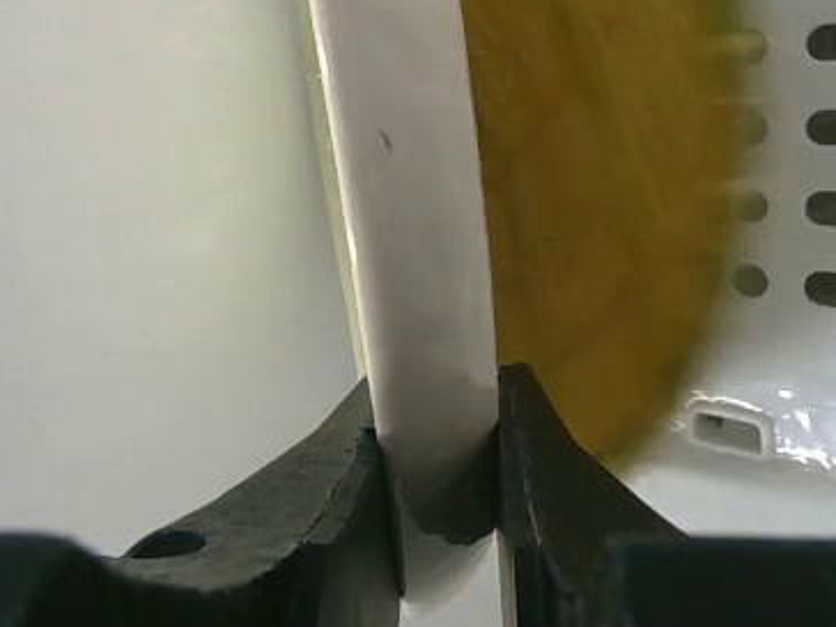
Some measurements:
Question: Project the fingertip-to-woven tan plate @ x=618, y=157 vector onto the approach axis: how long is it?
[1] 6.9cm
[2] 1.9cm
[3] 3.6cm
Answer: [1]

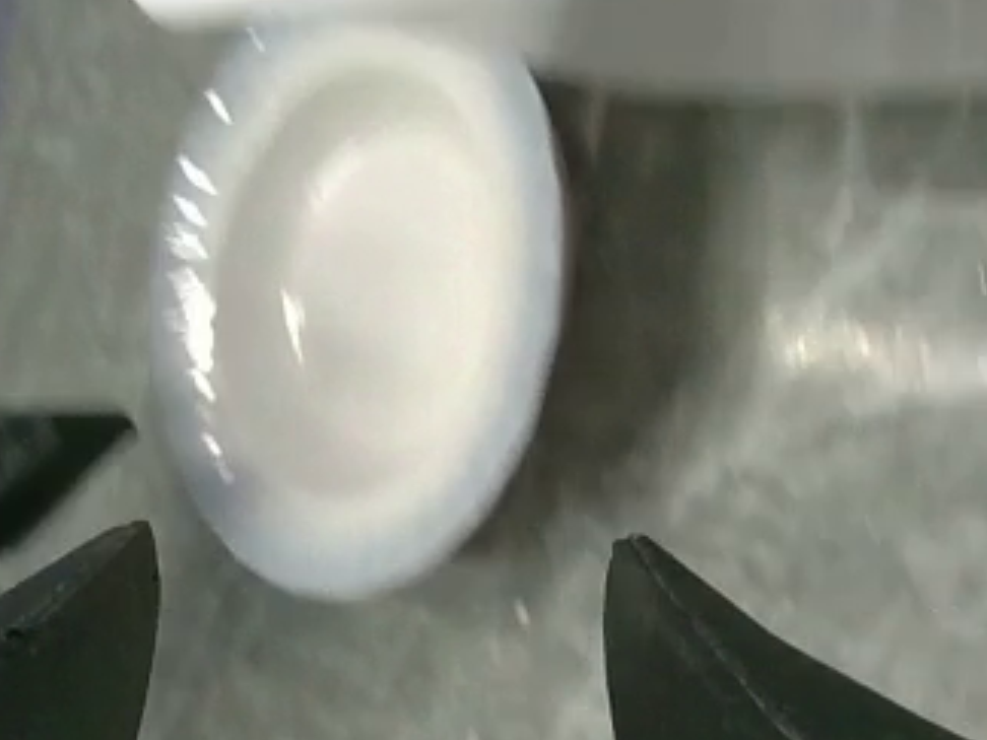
Question: Project the fingertip-to-white plate @ x=367, y=296 vector onto the approach axis: how long is it?
[1] 22.7cm
[2] 6.6cm
[3] 42.4cm
[4] 12.2cm
Answer: [1]

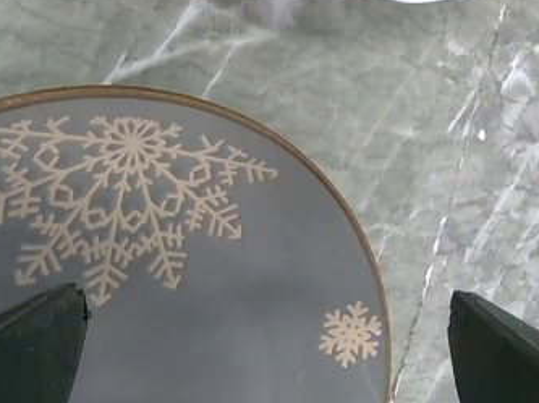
Question: Project the fingertip-to-grey patterned plate @ x=131, y=322 vector onto the approach axis: how long is it?
[1] 0.5cm
[2] 2.2cm
[3] 1.1cm
[4] 0.3cm
Answer: [2]

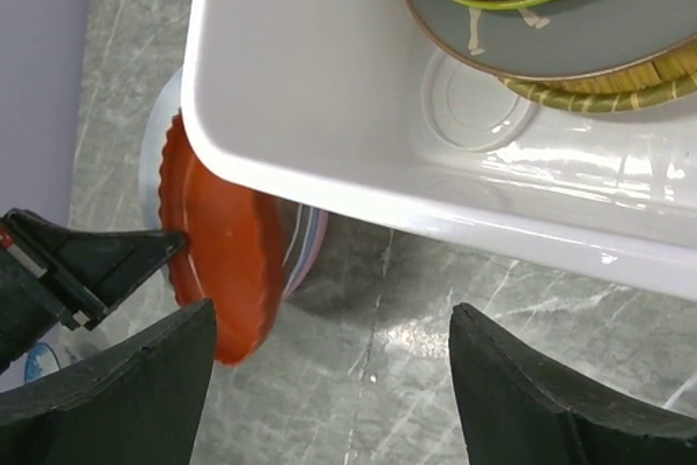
Question: Project the fingertip-to-red-brown plate @ x=208, y=264 vector onto the approach axis: how long is it?
[1] 8.0cm
[2] 17.4cm
[3] 3.7cm
Answer: [2]

